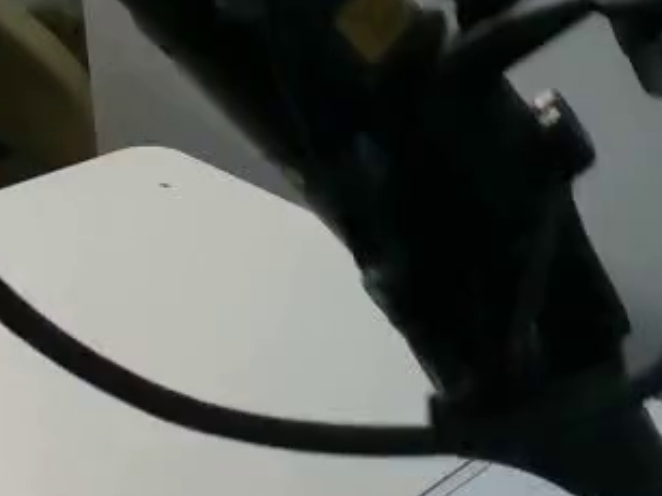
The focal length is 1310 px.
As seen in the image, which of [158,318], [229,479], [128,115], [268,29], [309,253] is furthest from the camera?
[128,115]

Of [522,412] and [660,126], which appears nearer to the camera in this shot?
[522,412]

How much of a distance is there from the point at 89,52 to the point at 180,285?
1.392ft

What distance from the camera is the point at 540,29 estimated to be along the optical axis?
333mm

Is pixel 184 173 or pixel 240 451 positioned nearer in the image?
pixel 240 451

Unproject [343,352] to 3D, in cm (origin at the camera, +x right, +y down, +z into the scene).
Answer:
(0.8, 7.0, 87.3)

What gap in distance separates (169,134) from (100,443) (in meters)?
0.517

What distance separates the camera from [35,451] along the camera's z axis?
781mm

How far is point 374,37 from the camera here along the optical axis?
0.312 metres

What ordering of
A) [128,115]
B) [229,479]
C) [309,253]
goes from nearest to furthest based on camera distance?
[229,479] → [309,253] → [128,115]

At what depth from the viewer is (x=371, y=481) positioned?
2.463ft

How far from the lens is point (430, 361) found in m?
0.330

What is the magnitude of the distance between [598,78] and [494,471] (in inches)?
10.97

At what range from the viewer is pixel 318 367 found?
85.8cm

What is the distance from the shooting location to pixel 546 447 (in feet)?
1.106

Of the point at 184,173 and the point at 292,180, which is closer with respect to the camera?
the point at 292,180

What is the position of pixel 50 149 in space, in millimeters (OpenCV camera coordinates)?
(-442, -154, 2159)

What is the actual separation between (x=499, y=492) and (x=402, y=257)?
427 millimetres

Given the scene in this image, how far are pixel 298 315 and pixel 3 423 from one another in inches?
8.35

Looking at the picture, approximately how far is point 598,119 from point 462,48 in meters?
0.565

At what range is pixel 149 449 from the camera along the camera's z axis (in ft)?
2.558

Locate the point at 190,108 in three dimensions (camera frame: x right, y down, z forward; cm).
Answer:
(-12.5, -12.5, 121.5)

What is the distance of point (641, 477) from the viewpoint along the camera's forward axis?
0.349 m
